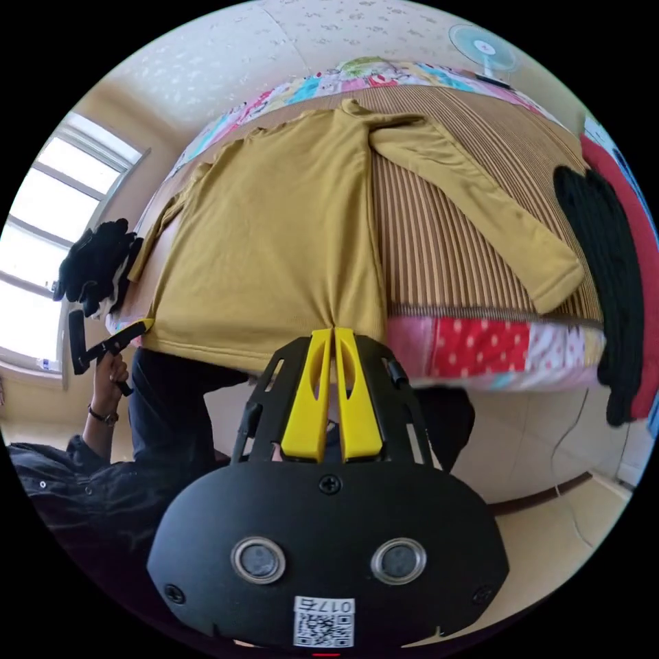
**Question:** What is the depth value of the point at (369, 198) (centimetres)?
**Answer:** Close to 18.9 cm.

**Question:** Estimate the distance between the camera and the point at (364, 197). [centimetres]
**Answer:** The point at (364, 197) sits about 18.9 cm away.

**Question:** The point at (421, 202) — depth (centimetres)?
**Answer:** Maybe 17.6 cm.

